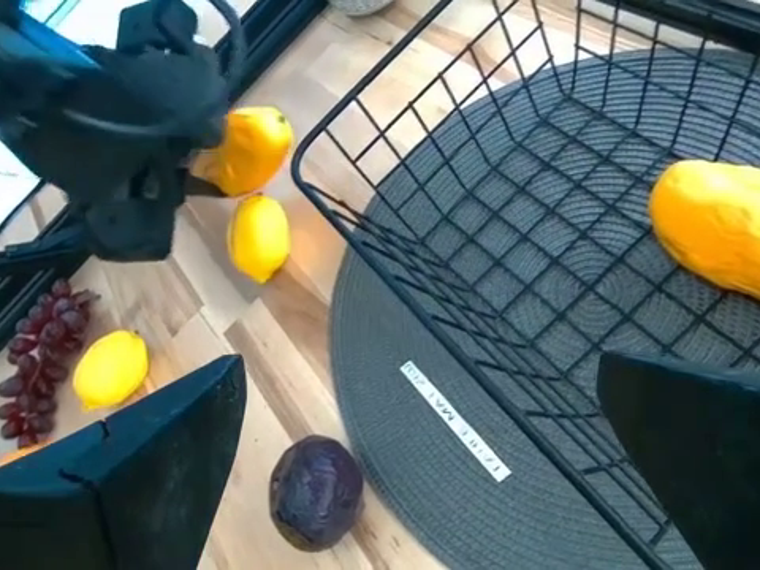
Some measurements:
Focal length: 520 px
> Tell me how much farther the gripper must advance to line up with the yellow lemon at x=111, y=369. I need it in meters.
0.282
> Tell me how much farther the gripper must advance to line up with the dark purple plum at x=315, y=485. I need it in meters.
0.146
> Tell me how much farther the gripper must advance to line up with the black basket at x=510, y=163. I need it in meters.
0.294
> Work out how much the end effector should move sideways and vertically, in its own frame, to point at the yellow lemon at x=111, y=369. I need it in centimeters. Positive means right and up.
(-23.5, -16.1)
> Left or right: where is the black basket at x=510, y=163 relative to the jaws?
right
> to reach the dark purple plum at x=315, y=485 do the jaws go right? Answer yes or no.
no
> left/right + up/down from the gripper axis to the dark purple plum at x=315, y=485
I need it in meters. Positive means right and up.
(-0.047, -0.160)
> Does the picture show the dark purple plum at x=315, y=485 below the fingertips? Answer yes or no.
yes
